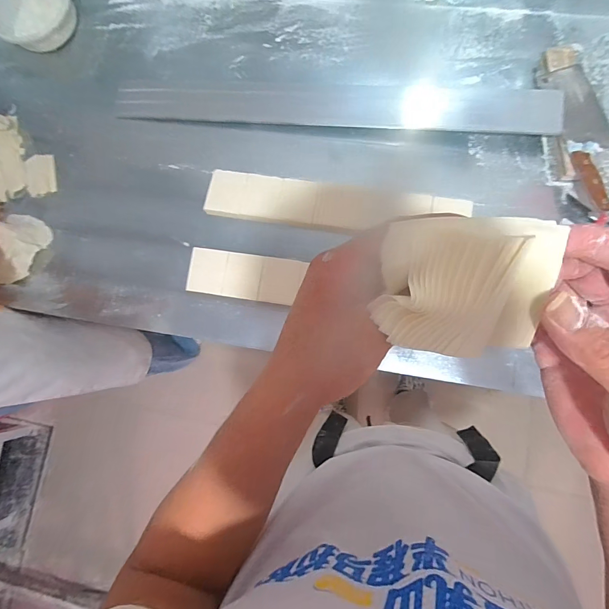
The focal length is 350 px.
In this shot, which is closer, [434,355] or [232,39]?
[434,355]

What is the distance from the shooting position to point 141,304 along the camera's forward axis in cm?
78.0

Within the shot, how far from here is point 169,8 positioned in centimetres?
87.8

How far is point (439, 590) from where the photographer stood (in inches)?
8.47

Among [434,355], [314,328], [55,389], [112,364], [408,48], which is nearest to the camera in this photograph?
[314,328]

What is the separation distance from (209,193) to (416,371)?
0.568 m

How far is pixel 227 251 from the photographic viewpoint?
0.735 m

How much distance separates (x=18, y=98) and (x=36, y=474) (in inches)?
59.88

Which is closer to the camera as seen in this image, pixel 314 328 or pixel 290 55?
pixel 314 328

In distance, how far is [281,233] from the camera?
74.0 centimetres

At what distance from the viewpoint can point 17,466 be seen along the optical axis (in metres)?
1.595

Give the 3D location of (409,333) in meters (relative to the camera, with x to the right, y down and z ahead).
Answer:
(0.058, 0.016, 0.191)

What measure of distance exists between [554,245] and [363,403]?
4.371 feet

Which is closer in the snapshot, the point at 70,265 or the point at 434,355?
the point at 434,355

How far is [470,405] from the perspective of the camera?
1282 millimetres

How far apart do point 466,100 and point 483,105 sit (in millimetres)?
39

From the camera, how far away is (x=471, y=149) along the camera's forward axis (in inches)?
27.82

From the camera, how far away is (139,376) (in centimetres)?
116.4

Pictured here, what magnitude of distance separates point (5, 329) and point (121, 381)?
413mm

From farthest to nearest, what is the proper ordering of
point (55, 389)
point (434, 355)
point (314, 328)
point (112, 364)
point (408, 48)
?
1. point (112, 364)
2. point (55, 389)
3. point (408, 48)
4. point (434, 355)
5. point (314, 328)

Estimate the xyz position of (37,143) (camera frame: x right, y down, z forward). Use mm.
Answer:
(-644, -390, 879)

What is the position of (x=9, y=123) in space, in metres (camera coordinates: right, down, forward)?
(-0.700, -0.431, 0.867)

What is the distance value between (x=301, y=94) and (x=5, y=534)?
210.2 centimetres
